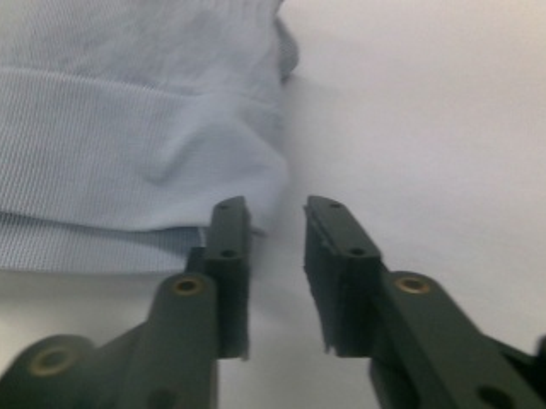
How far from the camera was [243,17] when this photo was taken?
0.175m

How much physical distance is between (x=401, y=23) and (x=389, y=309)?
0.766 ft

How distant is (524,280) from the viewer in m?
0.134

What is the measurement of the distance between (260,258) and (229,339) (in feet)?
0.223

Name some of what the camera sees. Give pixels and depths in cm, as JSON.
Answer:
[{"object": "ribbed hem", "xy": [96, 157], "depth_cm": 14.1}]

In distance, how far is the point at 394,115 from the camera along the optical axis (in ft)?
0.626

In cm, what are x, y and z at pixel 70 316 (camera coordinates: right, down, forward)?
(-7.5, 4.2, 13.2)

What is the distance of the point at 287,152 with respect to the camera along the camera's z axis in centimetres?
17.8

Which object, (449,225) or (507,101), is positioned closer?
(449,225)

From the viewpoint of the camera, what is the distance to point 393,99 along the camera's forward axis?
0.651 feet

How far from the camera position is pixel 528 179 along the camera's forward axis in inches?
6.36

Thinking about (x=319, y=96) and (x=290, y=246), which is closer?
(x=290, y=246)

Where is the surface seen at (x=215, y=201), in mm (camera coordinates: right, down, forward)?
(-20, -1, 128)

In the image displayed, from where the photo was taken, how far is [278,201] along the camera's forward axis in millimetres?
145

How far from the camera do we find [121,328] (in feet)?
0.411

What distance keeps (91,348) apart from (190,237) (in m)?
0.078

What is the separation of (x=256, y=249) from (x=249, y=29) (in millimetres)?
104

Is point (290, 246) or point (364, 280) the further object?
point (290, 246)
